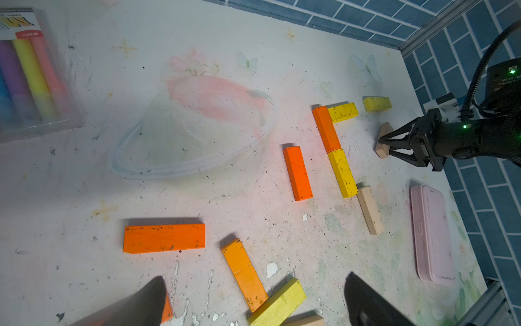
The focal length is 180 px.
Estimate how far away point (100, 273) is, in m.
0.201
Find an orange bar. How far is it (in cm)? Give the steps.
Pixel: (234, 251)
Edges: (229, 243), (260, 305)
Apparent size = sqrt((260 - 229)^2 + (305 - 243)^2) = 69 px
True size ≈ 8.9 cm
Depth = focal length * true size / apparent size = 180 * 8.9 / 69 = 23.2 cm
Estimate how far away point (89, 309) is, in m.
0.191
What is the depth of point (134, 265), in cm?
21.4
